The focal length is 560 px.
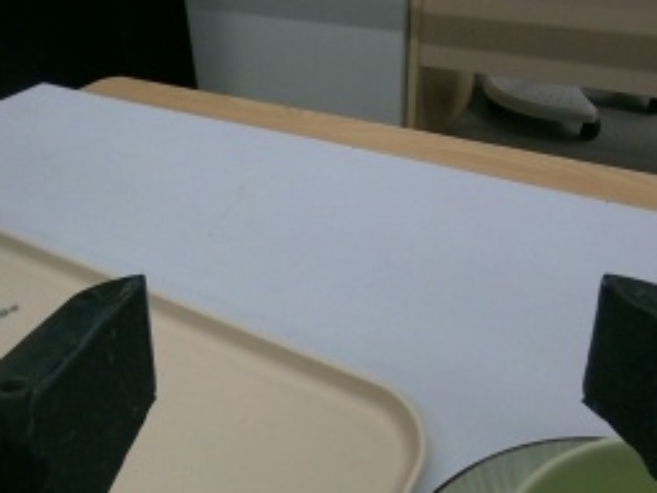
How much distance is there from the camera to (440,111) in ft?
5.632

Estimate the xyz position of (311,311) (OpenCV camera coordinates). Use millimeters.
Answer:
(-9, 37, 311)

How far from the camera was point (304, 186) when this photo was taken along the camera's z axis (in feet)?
1.400

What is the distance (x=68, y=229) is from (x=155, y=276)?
9.5 centimetres

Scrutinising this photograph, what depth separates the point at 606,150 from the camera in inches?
65.84

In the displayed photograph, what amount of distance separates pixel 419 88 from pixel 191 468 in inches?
55.82

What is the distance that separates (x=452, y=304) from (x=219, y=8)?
1.487 m

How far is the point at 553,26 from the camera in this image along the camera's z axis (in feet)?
4.211

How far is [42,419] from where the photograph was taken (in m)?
0.062

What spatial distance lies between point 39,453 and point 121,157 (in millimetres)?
453

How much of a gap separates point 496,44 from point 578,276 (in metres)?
1.183

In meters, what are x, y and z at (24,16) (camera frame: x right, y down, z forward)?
(-0.586, -0.442, 1.077)

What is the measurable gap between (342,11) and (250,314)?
1.283 meters

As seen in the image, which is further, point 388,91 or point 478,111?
point 478,111

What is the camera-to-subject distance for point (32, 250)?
35.4cm

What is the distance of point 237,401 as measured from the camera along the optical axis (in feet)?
0.846

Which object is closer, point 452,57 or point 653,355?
point 653,355

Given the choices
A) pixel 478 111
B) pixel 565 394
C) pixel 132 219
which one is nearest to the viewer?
pixel 565 394

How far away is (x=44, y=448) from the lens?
0.062m

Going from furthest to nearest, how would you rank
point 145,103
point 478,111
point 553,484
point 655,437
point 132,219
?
point 478,111 > point 145,103 > point 132,219 > point 553,484 > point 655,437

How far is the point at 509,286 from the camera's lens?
322mm

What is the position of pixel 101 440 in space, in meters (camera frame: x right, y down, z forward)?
(-0.031, 0.027, 0.075)

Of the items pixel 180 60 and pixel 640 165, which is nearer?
pixel 180 60
